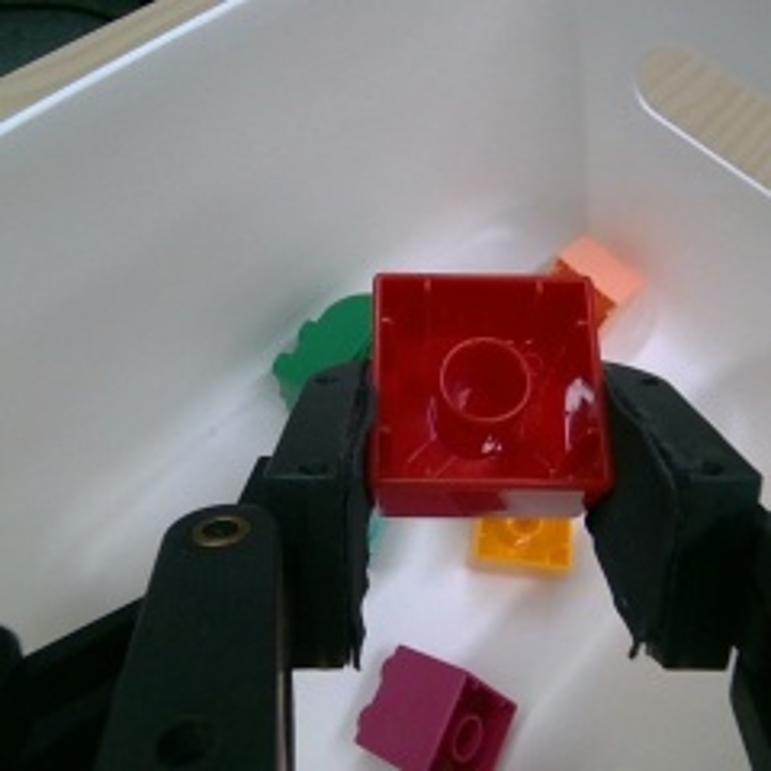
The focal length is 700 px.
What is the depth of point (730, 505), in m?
0.07
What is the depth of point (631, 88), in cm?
23.5
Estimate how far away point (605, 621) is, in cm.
23.8
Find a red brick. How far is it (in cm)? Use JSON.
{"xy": [483, 393], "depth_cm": 10.0}
